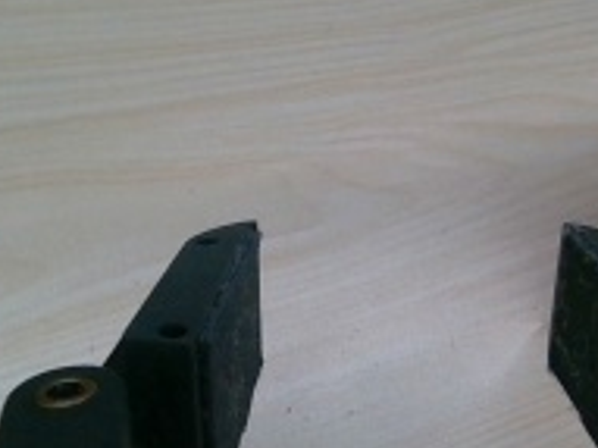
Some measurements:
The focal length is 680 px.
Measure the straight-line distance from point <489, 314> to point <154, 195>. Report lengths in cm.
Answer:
9.9
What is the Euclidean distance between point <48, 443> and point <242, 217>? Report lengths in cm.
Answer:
13.0
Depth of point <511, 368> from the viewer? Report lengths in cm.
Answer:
16.9
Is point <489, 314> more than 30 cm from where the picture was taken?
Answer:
No.
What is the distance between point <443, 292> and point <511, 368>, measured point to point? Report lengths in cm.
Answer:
2.8
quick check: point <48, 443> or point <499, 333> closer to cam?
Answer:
point <48, 443>
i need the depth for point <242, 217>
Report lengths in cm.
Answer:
19.4
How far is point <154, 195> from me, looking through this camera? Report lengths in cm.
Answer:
19.6
